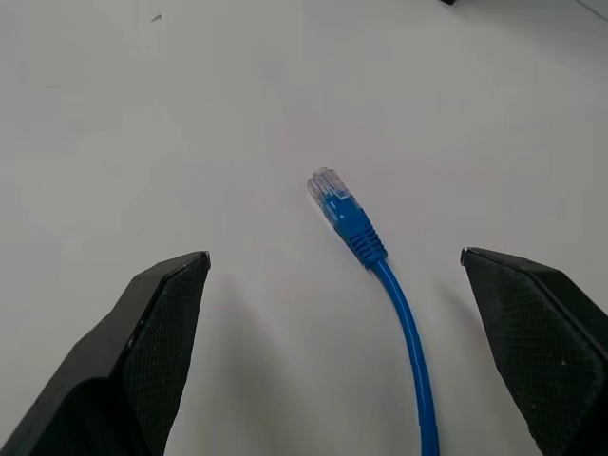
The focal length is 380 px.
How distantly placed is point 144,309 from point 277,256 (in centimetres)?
7.1

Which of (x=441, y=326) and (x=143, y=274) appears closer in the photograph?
(x=143, y=274)

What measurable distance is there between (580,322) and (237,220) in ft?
0.354

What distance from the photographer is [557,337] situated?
0.065 metres

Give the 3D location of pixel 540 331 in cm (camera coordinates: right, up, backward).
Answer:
(4.6, -1.9, -7.0)

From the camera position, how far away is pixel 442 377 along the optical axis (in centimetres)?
11.2

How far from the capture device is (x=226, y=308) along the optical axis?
12.3 cm

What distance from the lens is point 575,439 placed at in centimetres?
6.1

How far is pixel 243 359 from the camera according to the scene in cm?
11.4

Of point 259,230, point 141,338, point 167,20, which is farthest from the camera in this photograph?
point 167,20

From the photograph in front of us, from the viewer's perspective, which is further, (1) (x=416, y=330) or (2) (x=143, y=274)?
(1) (x=416, y=330)

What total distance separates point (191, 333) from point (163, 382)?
0.66 inches

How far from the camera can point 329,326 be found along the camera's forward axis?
0.122 meters

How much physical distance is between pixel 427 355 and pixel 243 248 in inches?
2.81

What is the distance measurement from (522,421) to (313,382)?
0.195 feet

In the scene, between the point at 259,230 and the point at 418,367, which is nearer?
the point at 418,367

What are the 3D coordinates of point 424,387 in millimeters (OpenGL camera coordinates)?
(37, -47, -110)

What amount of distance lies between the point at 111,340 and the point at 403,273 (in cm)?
9.9

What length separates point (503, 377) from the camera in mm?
83

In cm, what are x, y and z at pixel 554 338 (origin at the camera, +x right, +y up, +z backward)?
(4.6, -2.0, -6.6)

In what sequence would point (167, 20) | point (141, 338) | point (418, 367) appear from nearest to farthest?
point (141, 338)
point (418, 367)
point (167, 20)

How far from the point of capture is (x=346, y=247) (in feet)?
0.454

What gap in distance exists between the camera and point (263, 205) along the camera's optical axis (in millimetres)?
146
